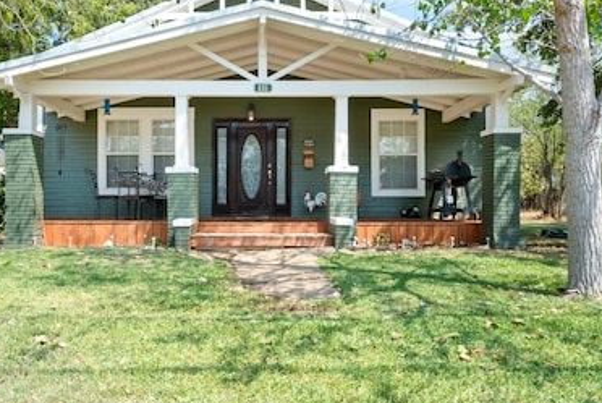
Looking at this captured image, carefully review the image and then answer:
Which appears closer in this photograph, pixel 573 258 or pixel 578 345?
pixel 578 345

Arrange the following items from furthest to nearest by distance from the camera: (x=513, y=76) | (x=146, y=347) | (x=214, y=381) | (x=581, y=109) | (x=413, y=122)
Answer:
(x=413, y=122), (x=513, y=76), (x=581, y=109), (x=146, y=347), (x=214, y=381)

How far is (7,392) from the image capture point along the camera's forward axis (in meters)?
3.09

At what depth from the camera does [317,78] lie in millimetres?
11609

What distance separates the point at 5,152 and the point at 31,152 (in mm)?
414

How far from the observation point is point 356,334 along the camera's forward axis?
169 inches

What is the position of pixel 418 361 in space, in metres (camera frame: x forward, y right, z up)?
(3.68, 0.73, -1.01)

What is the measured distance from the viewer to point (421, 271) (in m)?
7.23

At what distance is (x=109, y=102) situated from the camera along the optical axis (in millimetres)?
10979

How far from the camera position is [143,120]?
471 inches

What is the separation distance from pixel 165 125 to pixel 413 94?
532 centimetres

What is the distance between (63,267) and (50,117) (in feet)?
19.5

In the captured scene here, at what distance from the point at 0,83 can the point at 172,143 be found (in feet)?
12.4

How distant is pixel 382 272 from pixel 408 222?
342 cm

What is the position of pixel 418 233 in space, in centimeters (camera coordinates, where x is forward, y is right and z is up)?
(1028, 206, -57)

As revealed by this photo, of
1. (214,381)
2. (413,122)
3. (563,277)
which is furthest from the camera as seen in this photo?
(413,122)

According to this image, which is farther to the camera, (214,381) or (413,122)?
(413,122)

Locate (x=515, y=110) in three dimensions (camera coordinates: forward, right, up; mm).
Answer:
(26862, 9819, 4193)

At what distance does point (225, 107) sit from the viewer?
39.3 feet

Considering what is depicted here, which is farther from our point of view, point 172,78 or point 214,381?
point 172,78

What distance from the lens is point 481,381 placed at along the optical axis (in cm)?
336

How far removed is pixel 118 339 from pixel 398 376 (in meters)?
2.01

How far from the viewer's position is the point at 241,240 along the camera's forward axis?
32.4 ft
